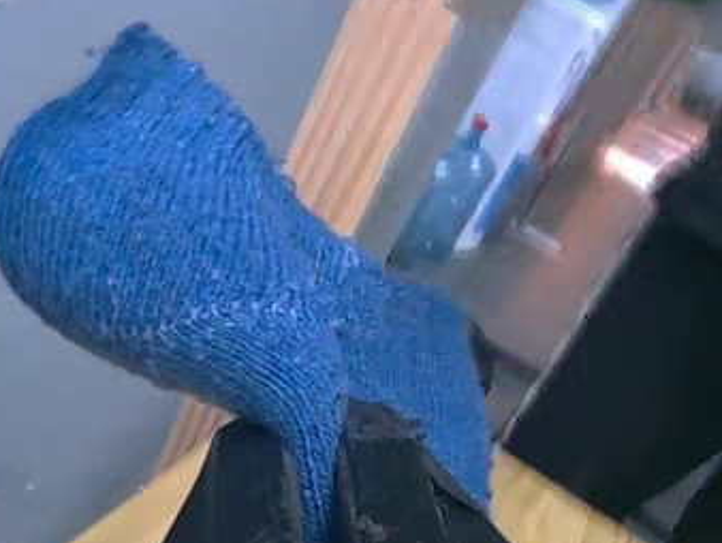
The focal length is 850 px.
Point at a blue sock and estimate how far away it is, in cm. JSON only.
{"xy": [133, 231], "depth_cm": 9.0}
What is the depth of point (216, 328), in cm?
8.9
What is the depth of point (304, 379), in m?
0.089
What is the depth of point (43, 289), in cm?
9.0
